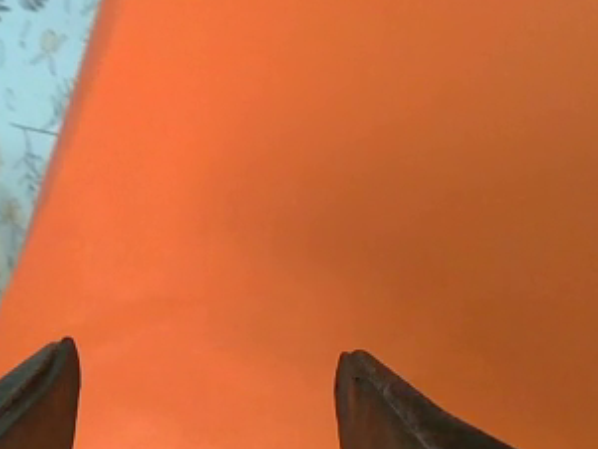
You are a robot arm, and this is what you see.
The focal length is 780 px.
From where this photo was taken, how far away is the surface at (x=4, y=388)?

4 in

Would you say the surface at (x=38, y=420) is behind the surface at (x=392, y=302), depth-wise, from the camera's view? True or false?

false

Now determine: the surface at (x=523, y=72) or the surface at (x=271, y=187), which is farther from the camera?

the surface at (x=271, y=187)

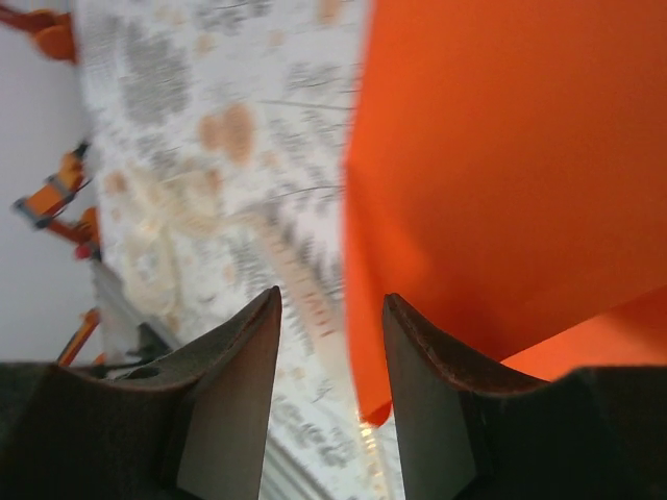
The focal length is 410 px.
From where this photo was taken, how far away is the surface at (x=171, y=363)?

3 in

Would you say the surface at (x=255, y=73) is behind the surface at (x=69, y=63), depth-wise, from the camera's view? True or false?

false

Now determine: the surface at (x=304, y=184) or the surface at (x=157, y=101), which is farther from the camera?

the surface at (x=157, y=101)

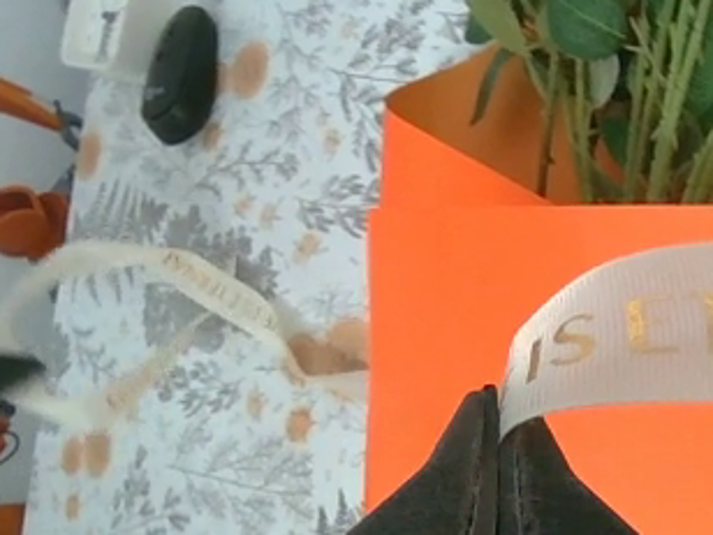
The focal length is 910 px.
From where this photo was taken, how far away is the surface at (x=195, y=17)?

26 in

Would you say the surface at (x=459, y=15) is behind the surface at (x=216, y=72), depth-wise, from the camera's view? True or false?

false

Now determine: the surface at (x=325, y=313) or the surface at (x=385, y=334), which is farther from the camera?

the surface at (x=325, y=313)

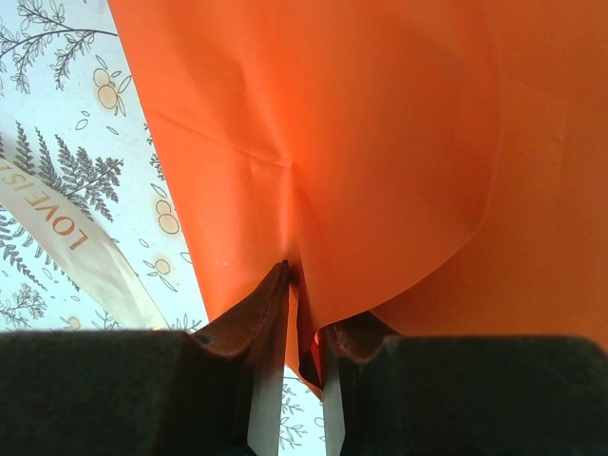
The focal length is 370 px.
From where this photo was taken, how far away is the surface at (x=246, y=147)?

5 in

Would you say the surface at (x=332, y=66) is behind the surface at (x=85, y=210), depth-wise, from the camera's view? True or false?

false

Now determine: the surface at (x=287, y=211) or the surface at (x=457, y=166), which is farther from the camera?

the surface at (x=287, y=211)

